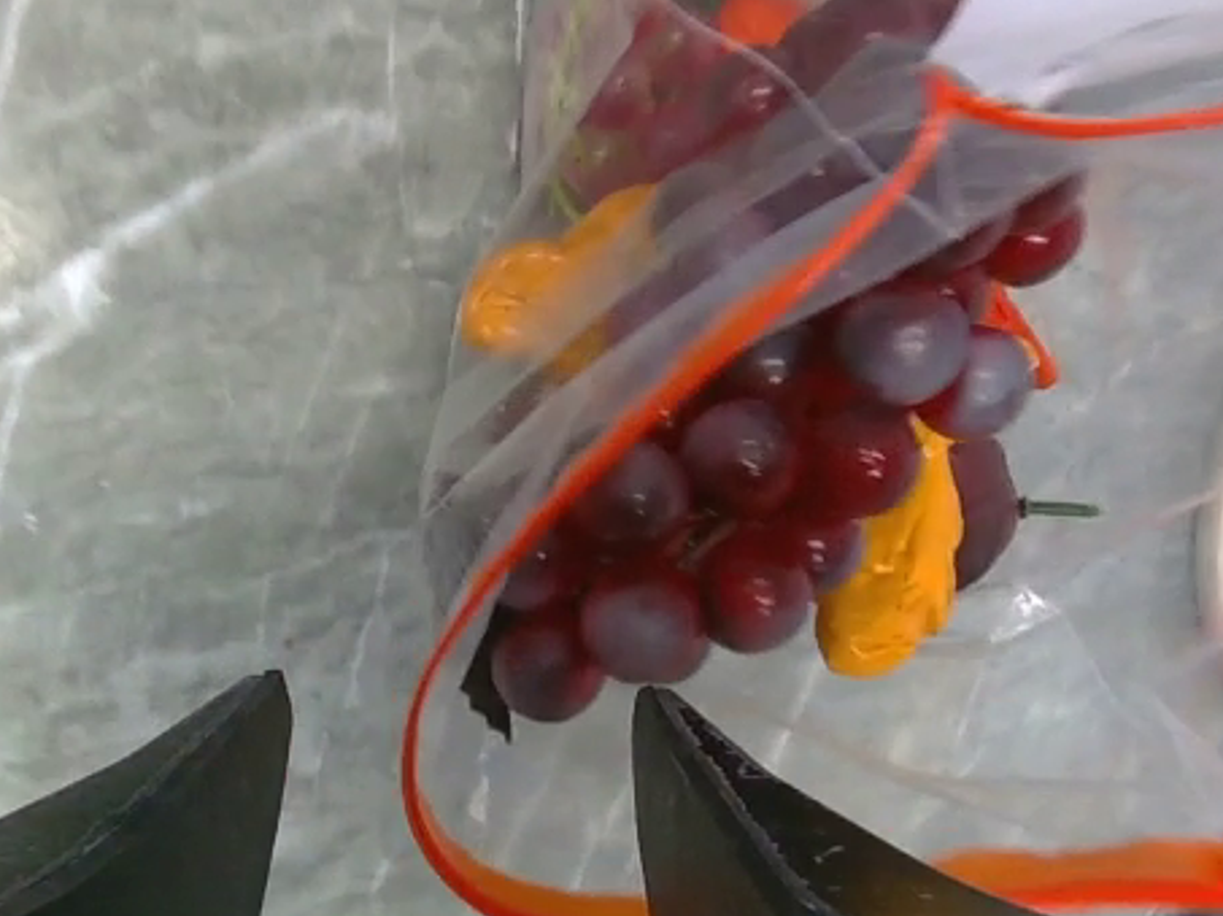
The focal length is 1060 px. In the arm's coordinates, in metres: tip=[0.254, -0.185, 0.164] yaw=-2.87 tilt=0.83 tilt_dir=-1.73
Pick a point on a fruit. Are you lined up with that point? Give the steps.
Fruit: pixel (544, 674)
Spot straight below the gripper: (253, 572)
Gap right in the image: about 0.024 m
Gap up in the image: about -0.002 m
Image right, in the arm's axes = (cos(yaw), sin(yaw)) = (cos(-2.87), sin(-2.87)) = (-0.963, -0.268)
Image up, in the arm's axes = (-sin(yaw), cos(yaw)) = (0.268, -0.963)
Move = gap right * image right + gap up * image up = 0.024 * (-0.963, -0.268) + (-0.002) * (0.268, -0.963) = (-0.024, -0.005) m
Target = tip + move = (0.254, -0.185) + (-0.024, -0.005) = (0.230, -0.190) m
Length of the move = sqrt((-0.024)^2 + (-0.005)^2) = 0.025 m
Lined up (within 0.02 m)? 0.025 >= 0.02, so no
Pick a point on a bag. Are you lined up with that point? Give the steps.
Bag: pixel (759, 412)
Spot straight below the gripper: (253, 572)
Gap right in the image: about 0.057 m
Gap up in the image: about 0.042 m
Image right, in the arm's axes = (cos(yaw), sin(yaw)) = (cos(-2.87), sin(-2.87)) = (-0.963, -0.268)
Image up, in the arm's axes = (-sin(yaw), cos(yaw)) = (0.268, -0.963)
Move = gap right * image right + gap up * image up = 0.057 * (-0.963, -0.268) + 0.042 * (0.268, -0.963) = (-0.044, -0.056) m
Target = tip + move = (0.254, -0.185) + (-0.044, -0.056) = (0.210, -0.241) m
Length of the move = sqrt((-0.044)^2 + (-0.056)^2) = 0.071 m
Lined up (within 0.02 m)? 0.071 >= 0.02, so no
